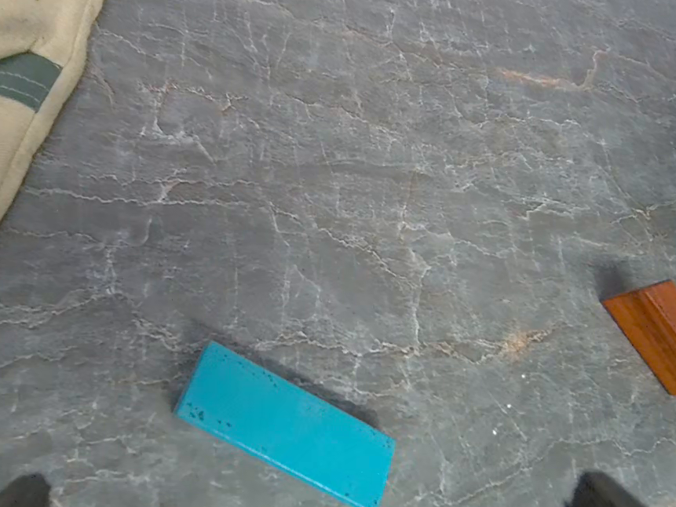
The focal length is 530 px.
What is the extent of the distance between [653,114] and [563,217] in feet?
0.477

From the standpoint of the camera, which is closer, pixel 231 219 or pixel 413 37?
pixel 231 219

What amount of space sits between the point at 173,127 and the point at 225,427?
0.426 ft

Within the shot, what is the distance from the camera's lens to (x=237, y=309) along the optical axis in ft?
0.781

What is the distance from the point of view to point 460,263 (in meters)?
0.296

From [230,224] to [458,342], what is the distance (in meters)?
0.129

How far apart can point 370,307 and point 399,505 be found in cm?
8.2

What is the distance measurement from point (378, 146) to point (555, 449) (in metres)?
0.173

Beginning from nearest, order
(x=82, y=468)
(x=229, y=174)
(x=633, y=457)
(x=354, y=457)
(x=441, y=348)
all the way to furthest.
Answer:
(x=82, y=468), (x=354, y=457), (x=229, y=174), (x=441, y=348), (x=633, y=457)

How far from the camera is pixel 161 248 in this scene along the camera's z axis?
0.754 feet

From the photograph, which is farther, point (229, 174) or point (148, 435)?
point (229, 174)

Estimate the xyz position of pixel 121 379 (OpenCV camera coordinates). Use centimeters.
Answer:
(-8.7, 4.7, 21.1)

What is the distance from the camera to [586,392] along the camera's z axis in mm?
308

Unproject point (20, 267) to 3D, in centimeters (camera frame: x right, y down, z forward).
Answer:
(-12.7, 0.5, 20.4)

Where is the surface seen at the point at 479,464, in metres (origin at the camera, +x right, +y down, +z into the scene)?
(0.066, 0.093, 0.269)

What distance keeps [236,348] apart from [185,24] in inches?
6.21

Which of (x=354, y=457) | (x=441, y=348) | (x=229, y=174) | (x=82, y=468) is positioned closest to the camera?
(x=82, y=468)

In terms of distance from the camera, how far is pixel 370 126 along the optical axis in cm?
29.7

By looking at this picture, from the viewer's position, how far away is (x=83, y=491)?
0.196m

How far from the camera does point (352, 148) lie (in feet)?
0.942

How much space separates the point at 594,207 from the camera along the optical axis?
355mm

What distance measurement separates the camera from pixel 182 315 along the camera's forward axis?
0.744 feet

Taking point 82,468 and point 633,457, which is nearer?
point 82,468
